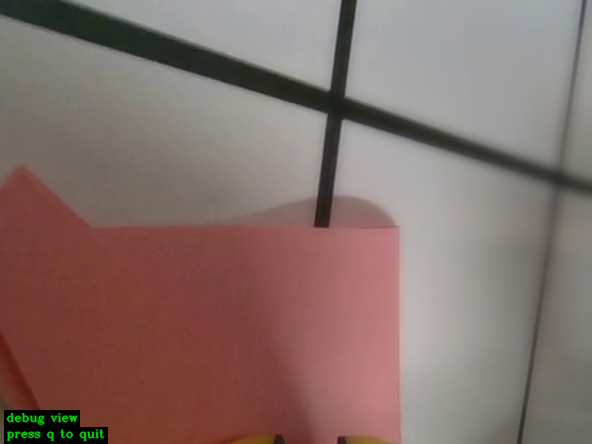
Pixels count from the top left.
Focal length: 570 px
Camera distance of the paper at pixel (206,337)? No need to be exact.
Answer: 0.08m
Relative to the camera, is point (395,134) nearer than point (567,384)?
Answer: yep
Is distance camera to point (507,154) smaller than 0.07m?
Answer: nope
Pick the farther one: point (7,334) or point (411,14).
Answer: point (411,14)
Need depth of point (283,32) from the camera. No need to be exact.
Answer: 0.09m
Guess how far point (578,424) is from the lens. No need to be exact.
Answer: 0.20m
